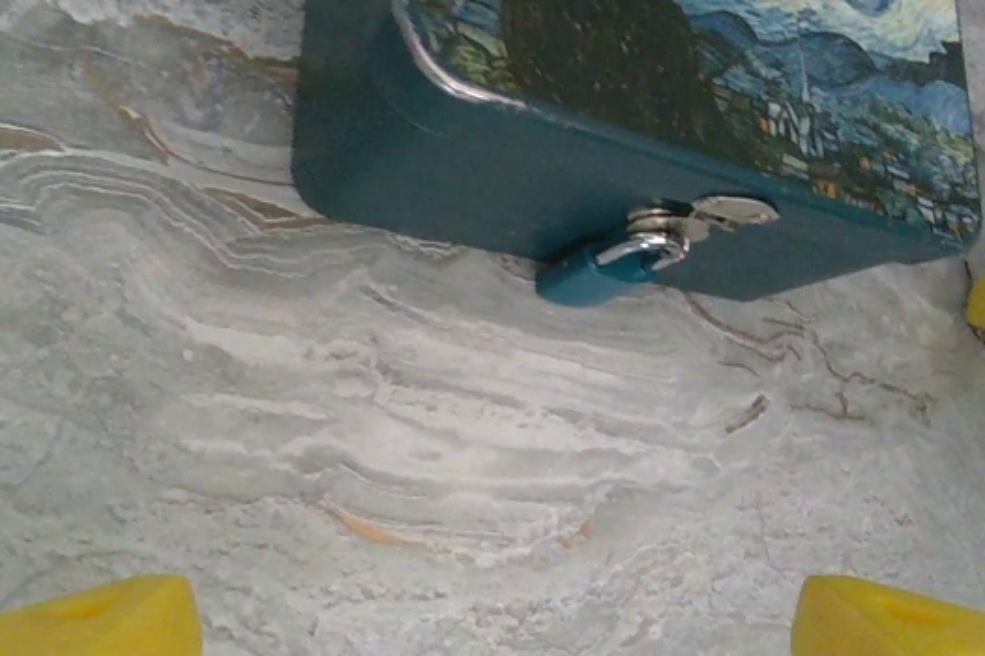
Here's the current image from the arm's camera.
Looking through the wrist camera, the vertical separation between the gripper's forward line and the padlock at <613, 267> is 0.005 meters up.
The off-center distance of the padlock at <613, 267> from the gripper centerline is 0.031 meters right.
The distance from the camera to the padlock at <613, 267> is 0.195 meters.
